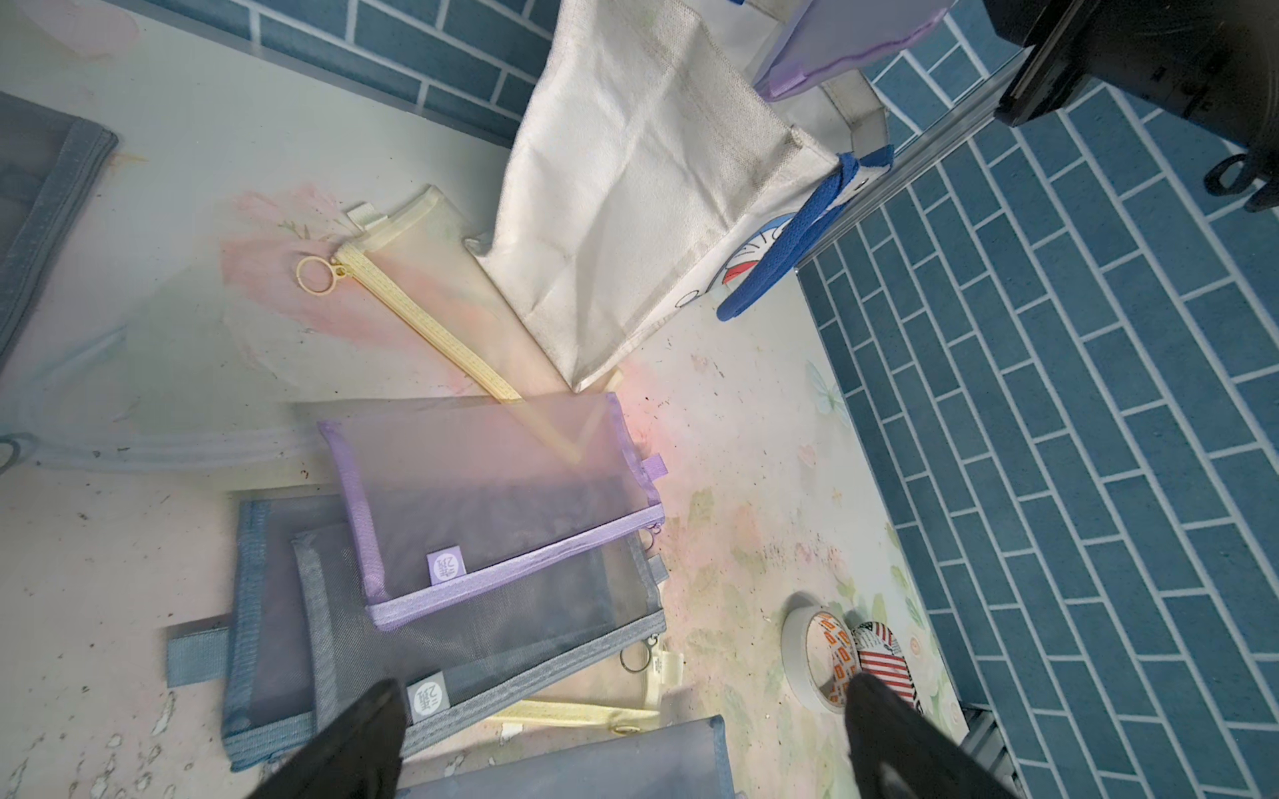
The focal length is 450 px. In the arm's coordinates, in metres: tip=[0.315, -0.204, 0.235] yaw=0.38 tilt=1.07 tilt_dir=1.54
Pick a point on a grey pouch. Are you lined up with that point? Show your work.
Grey pouch: at (477, 656)
Spot straight below the gripper: (397, 676)
Offset right in the image ≈ 0.046 m
Offset up in the image ≈ 0.010 m
Image right, in the arm's axes = (cos(yaw), sin(yaw)) = (cos(0.38), sin(0.38)) = (0.929, 0.371)
Image up, in the arm's axes = (-sin(yaw), cos(yaw)) = (-0.371, 0.929)
Move = offset right × image right + offset up × image up = 0.046 × (0.929, 0.371) + 0.010 × (-0.371, 0.929) = (0.039, 0.026) m
New position = tip + move = (0.315, -0.204) + (0.039, 0.026) = (0.354, -0.178) m
Length of the move = √(0.039² + 0.026²) = 0.047 m
Lined up (within 0.02 m)? 0.047 ≥ 0.02, so no
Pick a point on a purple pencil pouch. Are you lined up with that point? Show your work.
Purple pencil pouch: at (473, 506)
Spot straight below the gripper: (397, 676)
Offset right in the image ≈ 0.029 m
Offset up in the image ≈ 0.098 m
Image right, in the arm's axes = (cos(yaw), sin(yaw)) = (cos(0.38), sin(0.38)) = (0.929, 0.371)
Image up, in the arm's axes = (-sin(yaw), cos(yaw)) = (-0.371, 0.929)
Move = offset right × image right + offset up × image up = 0.029 × (0.929, 0.371) + 0.098 × (-0.371, 0.929) = (-0.009, 0.102) m
New position = tip + move = (0.315, -0.204) + (-0.009, 0.102) = (0.306, -0.102) m
Length of the move = √((-0.009)² + 0.102²) = 0.102 m
Lined up (within 0.02 m)? 0.102 ≥ 0.02, so no
